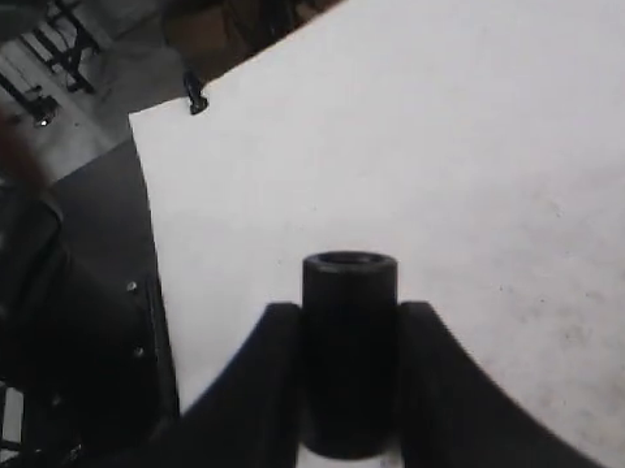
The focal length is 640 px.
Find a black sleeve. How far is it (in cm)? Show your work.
Position in the image: (349, 343)
Opposite edges: (349, 251), (349, 459)
Size in the image = 459 − 251 = 208 px
Actual size ≈ 3.4 cm
Distance = focal length × actual size ÷ size in the image = 640 × 3.4 ÷ 208 = 10.5 cm
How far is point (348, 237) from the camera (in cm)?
49.8
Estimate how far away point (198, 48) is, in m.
2.17
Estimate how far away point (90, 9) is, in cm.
294.0
